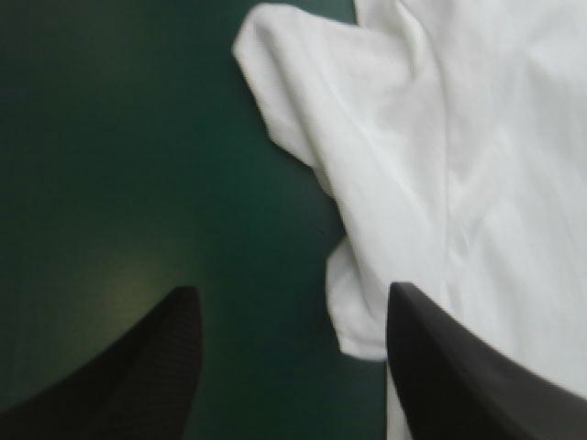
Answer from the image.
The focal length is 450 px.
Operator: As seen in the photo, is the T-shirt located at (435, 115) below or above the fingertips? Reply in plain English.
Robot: The T-shirt located at (435, 115) appears above the fingertips in the photo.
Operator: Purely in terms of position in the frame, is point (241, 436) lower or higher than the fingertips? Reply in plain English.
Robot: Point (241, 436) is lower in the frame.
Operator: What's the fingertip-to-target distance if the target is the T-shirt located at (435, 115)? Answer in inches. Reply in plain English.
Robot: The gap is 6.0 in.
